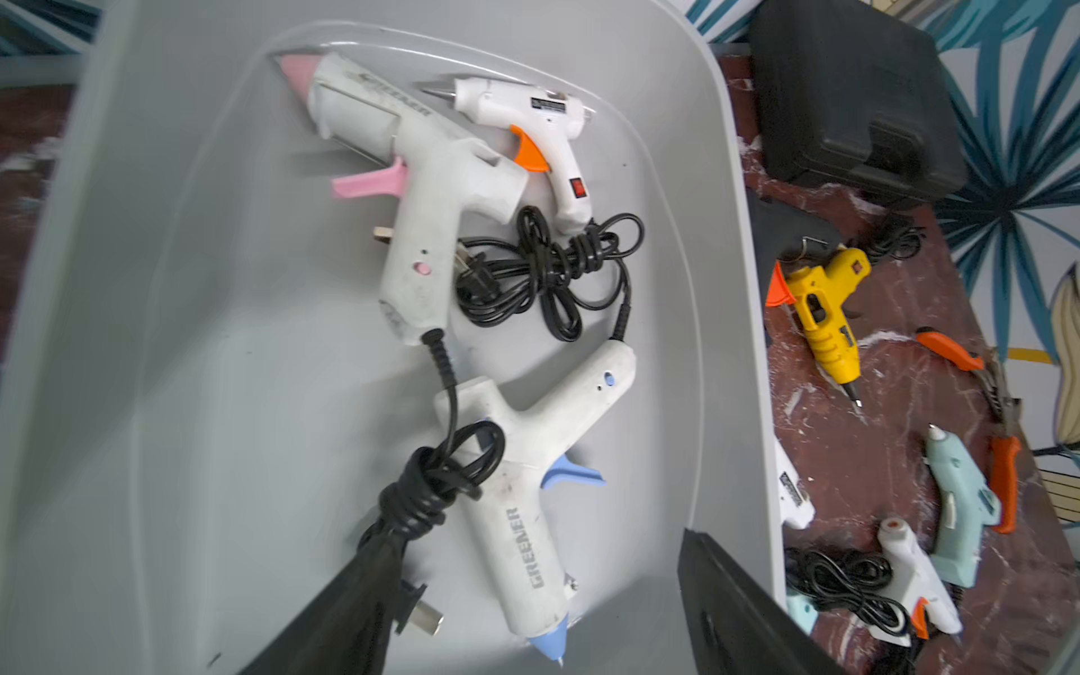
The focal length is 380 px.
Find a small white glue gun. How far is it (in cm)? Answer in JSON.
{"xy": [545, 116], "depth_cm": 28.9}
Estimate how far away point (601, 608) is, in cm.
26.0
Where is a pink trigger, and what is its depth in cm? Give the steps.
Pixel: (384, 181)
Opposite edges: (341, 177), (406, 177)
Span in the image = 406 − 341 = 65 px
Physical span ≈ 3.6 cm
Depth = focal length × physical span ÷ span in the image = 380 × 3.6 ÷ 65 = 21.0 cm
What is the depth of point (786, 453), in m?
0.347
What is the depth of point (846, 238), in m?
0.429
